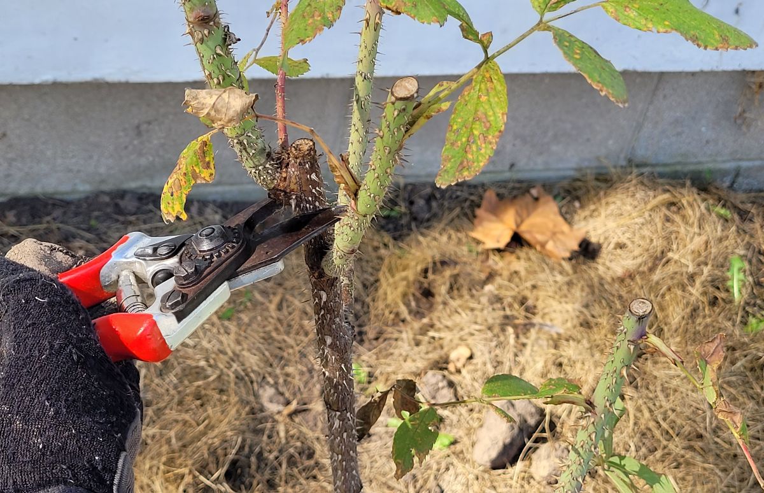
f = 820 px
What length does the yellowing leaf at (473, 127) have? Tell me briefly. around 5.0 centimeters
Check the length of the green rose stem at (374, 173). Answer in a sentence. That's around 8.8 centimeters.
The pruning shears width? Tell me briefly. Best guess: 5.0 centimeters.
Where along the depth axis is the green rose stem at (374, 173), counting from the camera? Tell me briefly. Estimated at 34.7 centimeters.
